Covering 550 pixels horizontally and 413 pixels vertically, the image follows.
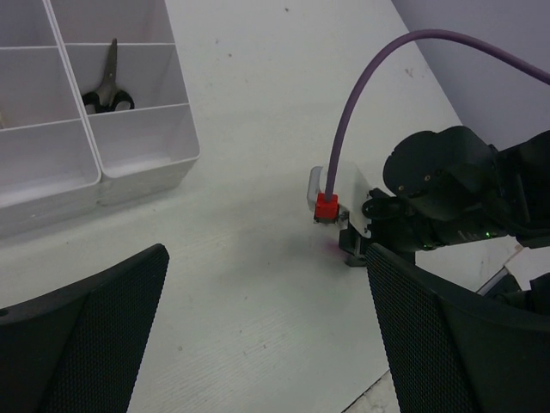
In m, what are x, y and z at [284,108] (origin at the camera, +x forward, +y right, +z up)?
(0.508, 0.006, 0.152)

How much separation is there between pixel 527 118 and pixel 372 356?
2.021 feet

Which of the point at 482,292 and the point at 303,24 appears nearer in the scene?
the point at 482,292

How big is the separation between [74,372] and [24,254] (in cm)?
27.4

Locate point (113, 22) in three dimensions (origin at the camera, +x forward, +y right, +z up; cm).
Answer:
(30.6, -15.4, 17.2)

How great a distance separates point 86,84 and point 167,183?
116 millimetres

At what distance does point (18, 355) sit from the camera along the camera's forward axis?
0.208ft

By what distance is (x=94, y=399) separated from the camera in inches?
3.53

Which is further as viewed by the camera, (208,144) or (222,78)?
(222,78)

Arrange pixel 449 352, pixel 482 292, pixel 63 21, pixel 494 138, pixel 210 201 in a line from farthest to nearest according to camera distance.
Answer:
pixel 494 138, pixel 482 292, pixel 210 201, pixel 63 21, pixel 449 352

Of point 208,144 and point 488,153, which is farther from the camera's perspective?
point 208,144

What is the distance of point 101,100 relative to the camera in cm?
32.6

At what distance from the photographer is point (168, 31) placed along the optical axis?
12.14 inches

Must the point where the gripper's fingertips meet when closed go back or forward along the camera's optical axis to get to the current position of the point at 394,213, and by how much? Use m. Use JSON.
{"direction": "forward", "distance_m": 0.183}

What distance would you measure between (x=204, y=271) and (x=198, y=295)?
0.026 meters

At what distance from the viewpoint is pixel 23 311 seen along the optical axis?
0.254ft

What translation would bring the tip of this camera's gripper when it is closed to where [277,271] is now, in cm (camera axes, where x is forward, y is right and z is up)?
(25.7, 0.4, -5.1)

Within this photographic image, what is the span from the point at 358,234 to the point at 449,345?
0.267 meters

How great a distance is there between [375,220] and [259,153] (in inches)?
7.51

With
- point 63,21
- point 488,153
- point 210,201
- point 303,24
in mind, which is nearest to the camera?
point 488,153

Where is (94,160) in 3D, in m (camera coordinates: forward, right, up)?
(0.270, -0.151, 0.040)

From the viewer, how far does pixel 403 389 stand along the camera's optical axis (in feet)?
0.346

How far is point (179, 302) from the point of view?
33.9 centimetres

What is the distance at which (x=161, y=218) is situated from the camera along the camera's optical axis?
1.185 feet

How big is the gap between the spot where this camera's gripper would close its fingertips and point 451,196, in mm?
178

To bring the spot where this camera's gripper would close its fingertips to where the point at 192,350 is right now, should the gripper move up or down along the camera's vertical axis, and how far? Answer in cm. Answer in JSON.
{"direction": "down", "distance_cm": 11.5}

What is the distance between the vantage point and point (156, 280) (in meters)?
0.136
